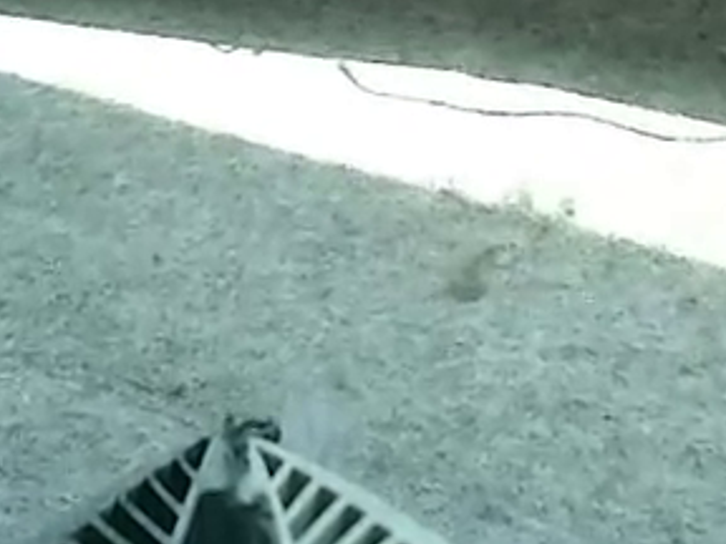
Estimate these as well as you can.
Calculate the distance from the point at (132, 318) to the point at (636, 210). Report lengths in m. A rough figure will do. 0.17 m
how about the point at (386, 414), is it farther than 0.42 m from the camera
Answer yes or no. no
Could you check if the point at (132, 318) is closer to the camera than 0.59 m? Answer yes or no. yes
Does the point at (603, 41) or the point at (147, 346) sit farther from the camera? the point at (603, 41)
